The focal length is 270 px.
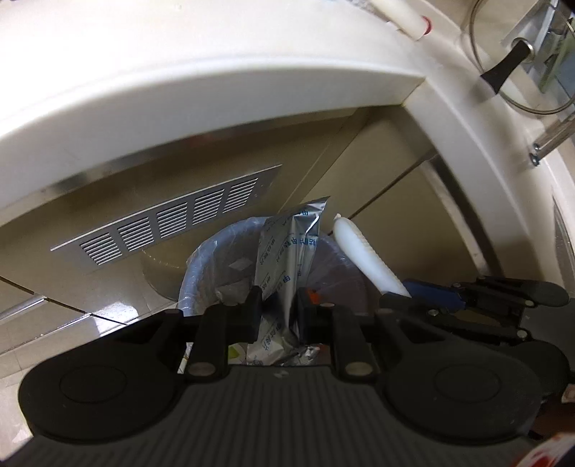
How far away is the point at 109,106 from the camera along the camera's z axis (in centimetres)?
7.6

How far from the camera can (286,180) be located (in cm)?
31.1

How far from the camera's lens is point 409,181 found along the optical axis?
0.26 metres

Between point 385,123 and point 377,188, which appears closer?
point 385,123

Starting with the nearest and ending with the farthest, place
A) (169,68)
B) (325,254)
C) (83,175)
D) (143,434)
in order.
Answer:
(143,434) → (169,68) → (83,175) → (325,254)

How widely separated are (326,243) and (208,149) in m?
0.24

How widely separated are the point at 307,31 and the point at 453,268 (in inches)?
10.40

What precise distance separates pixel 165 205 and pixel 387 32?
10.98 inches

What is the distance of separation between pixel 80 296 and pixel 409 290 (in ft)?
1.20

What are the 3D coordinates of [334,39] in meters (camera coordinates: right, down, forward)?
(0.036, -0.124, 0.144)

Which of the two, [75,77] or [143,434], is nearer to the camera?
[143,434]

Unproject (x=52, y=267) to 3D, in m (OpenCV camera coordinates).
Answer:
(-0.202, 0.038, 0.172)

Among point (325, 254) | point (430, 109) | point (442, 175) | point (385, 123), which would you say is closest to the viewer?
point (430, 109)

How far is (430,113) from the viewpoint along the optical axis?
187mm

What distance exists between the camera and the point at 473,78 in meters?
0.31

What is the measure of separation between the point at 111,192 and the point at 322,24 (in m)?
0.19

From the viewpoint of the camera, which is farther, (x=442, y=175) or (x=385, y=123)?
(x=385, y=123)

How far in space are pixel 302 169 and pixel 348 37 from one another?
0.17 meters

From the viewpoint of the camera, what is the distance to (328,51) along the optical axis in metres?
0.13

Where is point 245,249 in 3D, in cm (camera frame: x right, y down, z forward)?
(-4.8, 3.4, 37.7)

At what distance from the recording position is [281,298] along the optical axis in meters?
0.13

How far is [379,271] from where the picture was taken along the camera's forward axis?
0.622 ft

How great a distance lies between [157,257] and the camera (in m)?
0.30
